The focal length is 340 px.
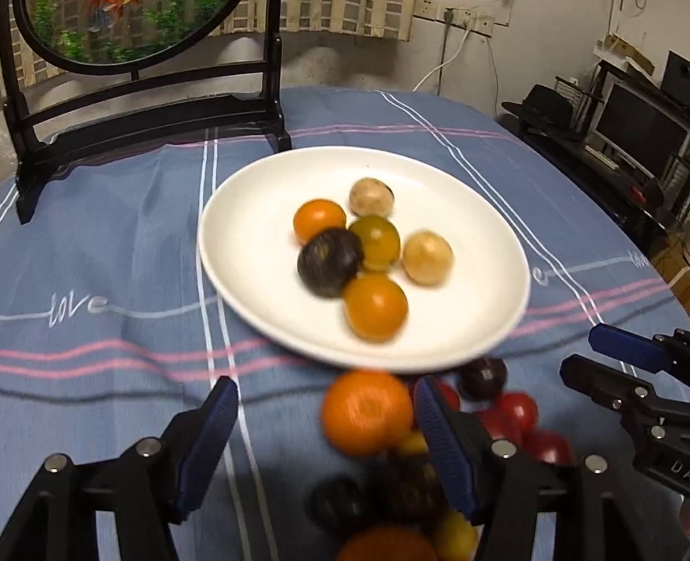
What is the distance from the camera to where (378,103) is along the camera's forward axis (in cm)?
51.1

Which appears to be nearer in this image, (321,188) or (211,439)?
(211,439)

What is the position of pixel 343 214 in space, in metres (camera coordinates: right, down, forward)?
(-0.001, -0.049, 0.246)

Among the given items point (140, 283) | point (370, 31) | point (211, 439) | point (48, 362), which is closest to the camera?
point (211, 439)

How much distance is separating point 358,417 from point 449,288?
0.138m

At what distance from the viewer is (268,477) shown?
0.485 feet

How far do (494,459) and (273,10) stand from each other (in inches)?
17.48

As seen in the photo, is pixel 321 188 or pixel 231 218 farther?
pixel 321 188

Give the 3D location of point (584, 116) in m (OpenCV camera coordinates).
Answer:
(1.096, -0.750, 1.122)

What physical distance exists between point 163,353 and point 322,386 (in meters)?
0.102

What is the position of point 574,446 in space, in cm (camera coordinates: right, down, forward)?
(15.7, 10.8, 16.9)

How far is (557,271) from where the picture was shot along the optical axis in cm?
28.2

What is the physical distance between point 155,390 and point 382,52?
1134mm

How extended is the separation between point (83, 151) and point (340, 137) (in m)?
0.337

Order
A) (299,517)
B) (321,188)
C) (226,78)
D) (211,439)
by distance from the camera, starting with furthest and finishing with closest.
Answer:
1. (226,78)
2. (321,188)
3. (299,517)
4. (211,439)

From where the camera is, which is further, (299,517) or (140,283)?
(140,283)

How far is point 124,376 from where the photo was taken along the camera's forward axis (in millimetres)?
159

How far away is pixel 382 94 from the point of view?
0.548m

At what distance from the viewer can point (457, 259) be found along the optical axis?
0.899ft

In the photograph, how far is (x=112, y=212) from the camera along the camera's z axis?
0.882 ft

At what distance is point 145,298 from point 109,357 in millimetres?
61

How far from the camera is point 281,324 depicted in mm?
199

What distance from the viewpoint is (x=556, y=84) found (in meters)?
1.082
